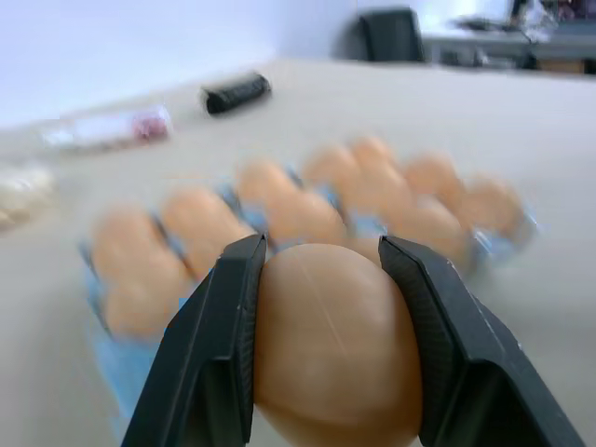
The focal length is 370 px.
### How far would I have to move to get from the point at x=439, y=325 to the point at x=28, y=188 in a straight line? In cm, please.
Roughly 36.4 cm

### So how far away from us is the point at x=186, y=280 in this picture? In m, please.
Roughly 0.174 m

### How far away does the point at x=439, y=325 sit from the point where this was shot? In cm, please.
Roughly 6.5 cm

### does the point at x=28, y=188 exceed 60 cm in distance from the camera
No

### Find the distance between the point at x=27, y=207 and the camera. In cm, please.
Roughly 31.7 cm

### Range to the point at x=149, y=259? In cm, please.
Roughly 18.1 cm

